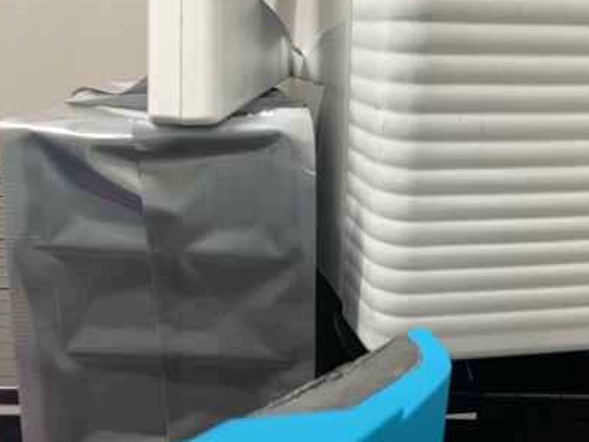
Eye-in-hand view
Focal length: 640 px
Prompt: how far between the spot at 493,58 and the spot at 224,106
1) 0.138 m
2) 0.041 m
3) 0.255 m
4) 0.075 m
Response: 4) 0.075 m

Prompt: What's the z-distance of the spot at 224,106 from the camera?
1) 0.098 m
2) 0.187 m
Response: 2) 0.187 m

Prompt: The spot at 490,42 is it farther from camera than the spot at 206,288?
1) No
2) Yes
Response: 1) No

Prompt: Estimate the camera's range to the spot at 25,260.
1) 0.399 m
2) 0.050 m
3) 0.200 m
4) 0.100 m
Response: 3) 0.200 m

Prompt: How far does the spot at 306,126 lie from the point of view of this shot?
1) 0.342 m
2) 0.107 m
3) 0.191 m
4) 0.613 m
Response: 3) 0.191 m

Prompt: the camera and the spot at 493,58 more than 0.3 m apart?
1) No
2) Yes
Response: 1) No

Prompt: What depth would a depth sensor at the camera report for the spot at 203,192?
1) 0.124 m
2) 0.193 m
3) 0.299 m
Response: 2) 0.193 m

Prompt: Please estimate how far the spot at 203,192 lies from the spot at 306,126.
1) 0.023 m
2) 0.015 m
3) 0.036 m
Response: 3) 0.036 m

